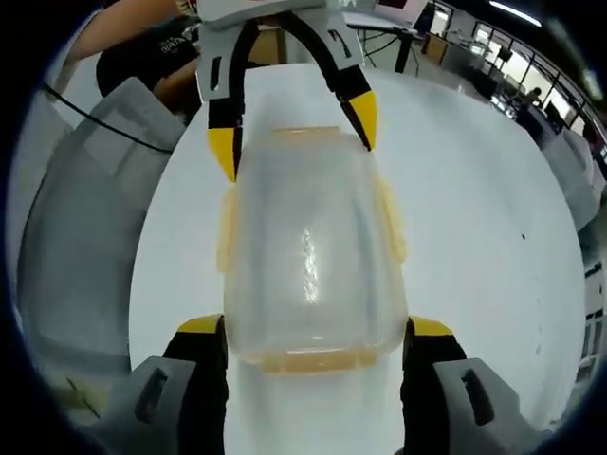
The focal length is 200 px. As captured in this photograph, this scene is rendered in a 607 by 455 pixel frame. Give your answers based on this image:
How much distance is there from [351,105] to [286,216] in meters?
0.098

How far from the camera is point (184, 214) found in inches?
8.20

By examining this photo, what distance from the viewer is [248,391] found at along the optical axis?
0.439ft

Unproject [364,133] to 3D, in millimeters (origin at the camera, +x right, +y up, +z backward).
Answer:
(40, 74, -135)

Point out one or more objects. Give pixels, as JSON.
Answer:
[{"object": "container", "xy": [311, 251]}]

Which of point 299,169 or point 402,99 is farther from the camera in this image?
point 402,99

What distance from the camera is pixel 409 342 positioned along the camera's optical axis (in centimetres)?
7.7

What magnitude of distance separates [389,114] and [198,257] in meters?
0.359

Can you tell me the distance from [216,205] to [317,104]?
23.5 cm

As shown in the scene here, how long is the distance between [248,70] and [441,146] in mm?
497

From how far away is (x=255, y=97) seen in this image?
313 mm

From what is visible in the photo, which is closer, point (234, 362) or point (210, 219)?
point (234, 362)

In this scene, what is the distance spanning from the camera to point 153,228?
0.201m

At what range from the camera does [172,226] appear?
202 mm

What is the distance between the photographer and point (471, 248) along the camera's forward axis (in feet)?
0.618

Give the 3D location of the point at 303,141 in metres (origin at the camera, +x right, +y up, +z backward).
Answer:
(-0.008, 0.083, -0.173)

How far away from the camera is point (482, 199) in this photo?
219 millimetres

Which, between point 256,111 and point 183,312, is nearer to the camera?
point 183,312
